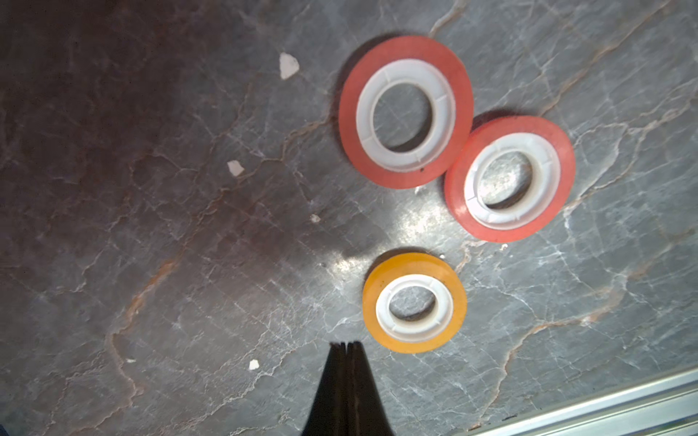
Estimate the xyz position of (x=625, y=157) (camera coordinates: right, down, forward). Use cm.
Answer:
(12.4, -2.5, 10.9)

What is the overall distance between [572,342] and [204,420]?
0.797 ft

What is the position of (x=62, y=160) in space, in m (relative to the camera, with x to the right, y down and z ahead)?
(-0.136, -0.025, 0.117)

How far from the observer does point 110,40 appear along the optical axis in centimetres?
10.0

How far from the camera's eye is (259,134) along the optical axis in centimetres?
11.0

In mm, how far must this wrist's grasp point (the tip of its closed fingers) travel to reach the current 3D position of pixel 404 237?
57

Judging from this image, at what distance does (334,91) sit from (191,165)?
0.245 feet

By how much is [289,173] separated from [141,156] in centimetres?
7.0

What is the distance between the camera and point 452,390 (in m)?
0.156

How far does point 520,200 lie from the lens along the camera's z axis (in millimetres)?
114

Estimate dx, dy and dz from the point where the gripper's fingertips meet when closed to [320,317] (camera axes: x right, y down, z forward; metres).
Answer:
(-0.015, 0.004, 0.046)

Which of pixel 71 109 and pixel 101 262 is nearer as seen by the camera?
pixel 71 109

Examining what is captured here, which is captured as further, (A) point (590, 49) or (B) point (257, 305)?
(B) point (257, 305)

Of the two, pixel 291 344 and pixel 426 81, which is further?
pixel 291 344

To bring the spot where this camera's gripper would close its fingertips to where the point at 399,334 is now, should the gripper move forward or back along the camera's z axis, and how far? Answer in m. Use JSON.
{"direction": "forward", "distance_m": 0.041}

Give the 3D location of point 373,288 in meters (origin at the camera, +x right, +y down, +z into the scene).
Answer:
(0.014, 0.035, 0.126)

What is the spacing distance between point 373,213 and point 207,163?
0.268 ft

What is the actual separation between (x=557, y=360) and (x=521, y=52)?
0.525 feet

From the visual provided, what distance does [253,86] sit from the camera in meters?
0.104

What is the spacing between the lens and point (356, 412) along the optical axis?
0.205ft

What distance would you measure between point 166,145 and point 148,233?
4.6 cm

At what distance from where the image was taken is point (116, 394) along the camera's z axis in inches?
6.59

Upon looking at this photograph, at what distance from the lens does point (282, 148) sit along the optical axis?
112mm

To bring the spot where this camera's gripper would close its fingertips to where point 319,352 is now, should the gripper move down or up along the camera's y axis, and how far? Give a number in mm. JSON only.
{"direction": "down", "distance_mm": 28}

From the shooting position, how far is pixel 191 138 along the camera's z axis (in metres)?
0.112
